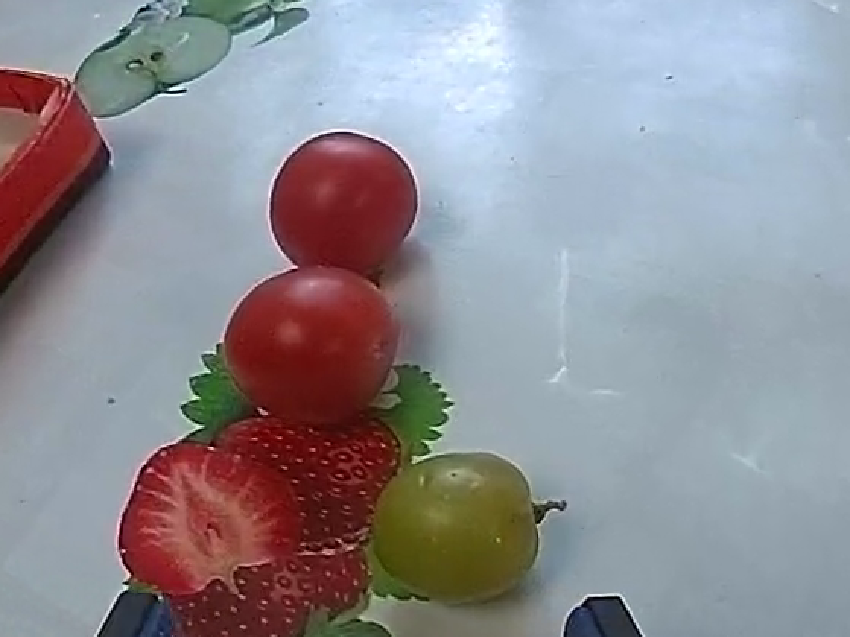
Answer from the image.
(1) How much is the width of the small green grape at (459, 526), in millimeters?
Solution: Best guess: 28 mm.
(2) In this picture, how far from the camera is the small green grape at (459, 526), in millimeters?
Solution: It's roughly 147 mm from the lens.
